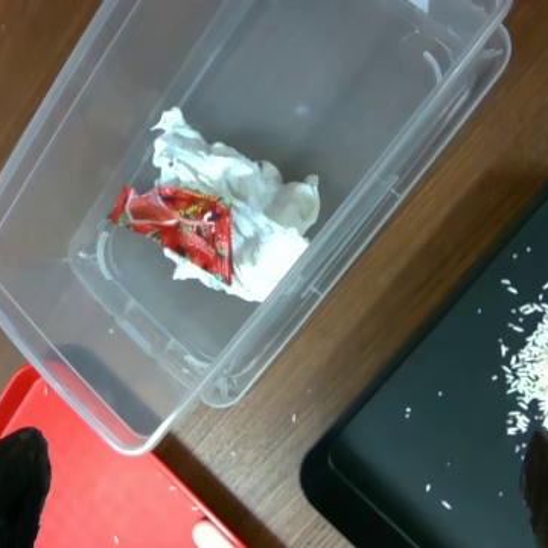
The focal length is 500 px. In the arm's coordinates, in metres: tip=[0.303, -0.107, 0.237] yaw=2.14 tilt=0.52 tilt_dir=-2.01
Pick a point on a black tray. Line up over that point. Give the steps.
Black tray: pixel (385, 454)
Spot straight below the gripper: (394, 328)
Gap right in the image ≈ -0.005 m
Gap up in the image ≈ -0.085 m
Image right, in the arm's axes = (cos(yaw), sin(yaw)) = (cos(2.14), sin(2.14)) = (-0.539, 0.842)
Image up, in the arm's axes = (-sin(yaw), cos(yaw)) = (-0.842, -0.539)
Move = gap right × image right + gap up × image up = -0.005 × (-0.539, 0.842) + (-0.085) × (-0.842, -0.539) = (0.074, 0.042) m
Target = tip + move = (0.303, -0.107) + (0.074, 0.042) = (0.377, -0.065) m
Distance to move = √(0.074² + 0.042²) = 0.085 m
Already lined up (within 0.02 m)? 0.085 ≥ 0.02, so no
